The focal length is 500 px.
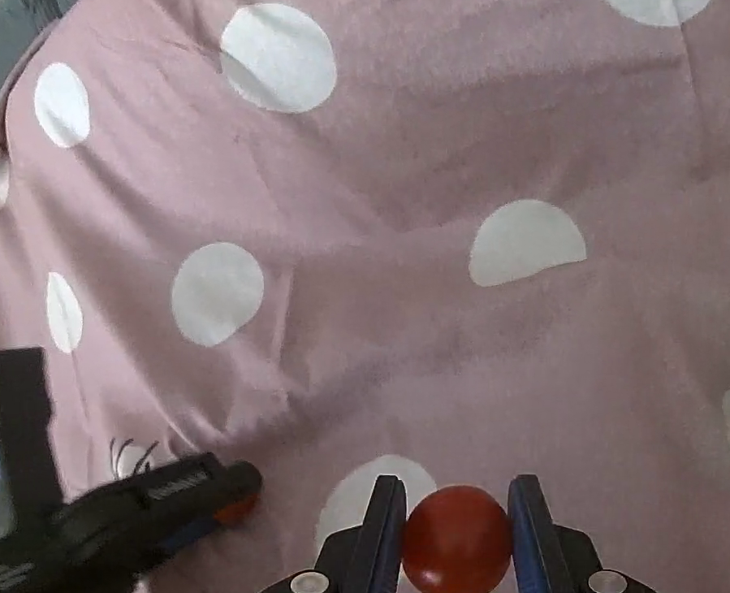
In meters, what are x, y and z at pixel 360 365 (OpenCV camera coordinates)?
(-0.002, 0.035, 0.254)

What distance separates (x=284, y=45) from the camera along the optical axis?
0.245m

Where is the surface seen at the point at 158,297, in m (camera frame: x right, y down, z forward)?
(-0.142, -0.003, 0.325)

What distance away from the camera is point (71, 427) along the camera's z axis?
0.377 meters

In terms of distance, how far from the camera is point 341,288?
0.987ft

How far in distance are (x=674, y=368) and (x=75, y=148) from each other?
0.397 m

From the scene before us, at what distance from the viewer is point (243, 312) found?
1.022 ft

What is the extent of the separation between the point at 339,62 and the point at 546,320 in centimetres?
17.0

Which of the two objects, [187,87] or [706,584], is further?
[187,87]

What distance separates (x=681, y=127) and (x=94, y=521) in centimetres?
31.7

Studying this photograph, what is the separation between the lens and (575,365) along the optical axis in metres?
0.205

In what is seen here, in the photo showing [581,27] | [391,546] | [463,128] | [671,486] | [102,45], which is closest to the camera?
[391,546]

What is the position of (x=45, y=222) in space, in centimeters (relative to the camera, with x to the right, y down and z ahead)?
(-26.3, -6.8, 34.7)

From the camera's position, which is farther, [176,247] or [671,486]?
[176,247]

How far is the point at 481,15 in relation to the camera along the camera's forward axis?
21.6 cm

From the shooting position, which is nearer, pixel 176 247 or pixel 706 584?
pixel 706 584

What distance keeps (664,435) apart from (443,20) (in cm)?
21.3

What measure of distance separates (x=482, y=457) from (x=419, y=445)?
36 mm

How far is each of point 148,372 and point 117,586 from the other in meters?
0.182

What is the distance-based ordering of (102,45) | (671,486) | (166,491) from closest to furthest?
(671,486)
(166,491)
(102,45)

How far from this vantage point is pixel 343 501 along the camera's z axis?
9.37 inches

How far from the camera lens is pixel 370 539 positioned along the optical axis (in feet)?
0.281

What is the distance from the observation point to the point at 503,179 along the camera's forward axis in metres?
0.267
